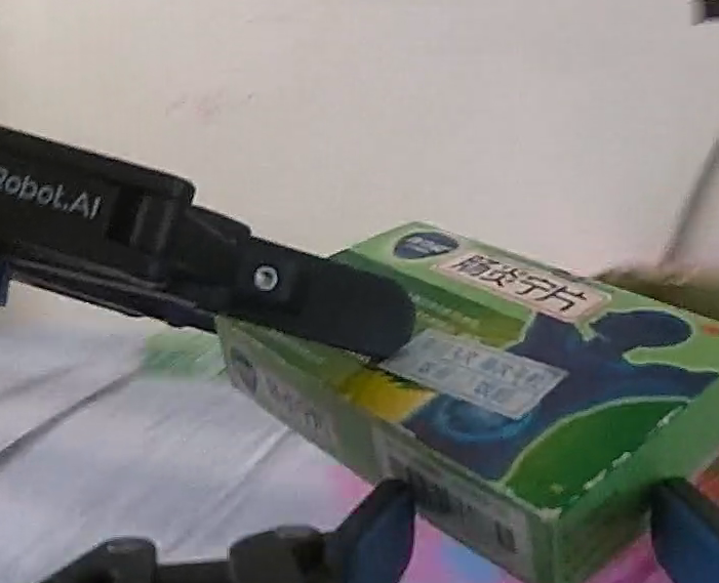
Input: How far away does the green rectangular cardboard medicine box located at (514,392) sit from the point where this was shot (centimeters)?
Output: 13.4 cm
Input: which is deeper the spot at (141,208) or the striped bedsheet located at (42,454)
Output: the striped bedsheet located at (42,454)
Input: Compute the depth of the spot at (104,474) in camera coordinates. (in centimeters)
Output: 43.7 cm
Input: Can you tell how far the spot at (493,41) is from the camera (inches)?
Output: 21.5 in
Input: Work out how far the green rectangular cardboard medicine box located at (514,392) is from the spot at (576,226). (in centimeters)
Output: 44.4 cm
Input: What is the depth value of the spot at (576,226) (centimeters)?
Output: 55.2 cm
